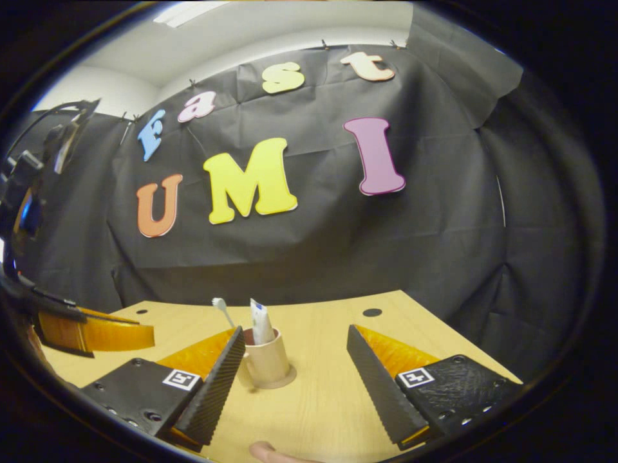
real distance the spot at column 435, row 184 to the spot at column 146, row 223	49.2 inches.
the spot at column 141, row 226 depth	31.2 inches.
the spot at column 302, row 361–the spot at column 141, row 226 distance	40.0 inches.
